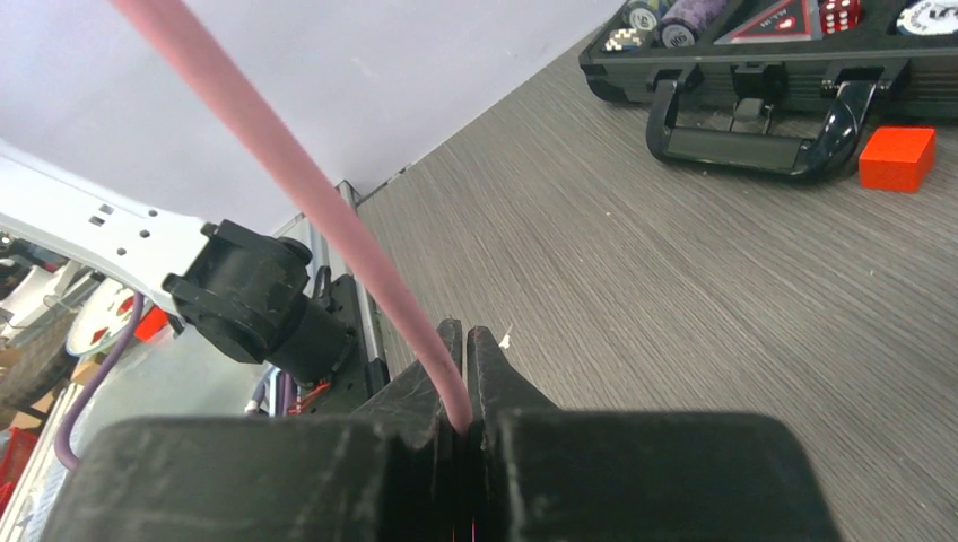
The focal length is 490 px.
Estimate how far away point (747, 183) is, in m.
0.33
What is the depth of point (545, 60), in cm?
65.1
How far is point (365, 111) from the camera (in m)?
0.62
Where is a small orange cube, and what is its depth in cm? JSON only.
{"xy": [896, 158], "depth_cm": 25.5}
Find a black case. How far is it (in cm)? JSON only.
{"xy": [846, 73], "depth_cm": 27.6}
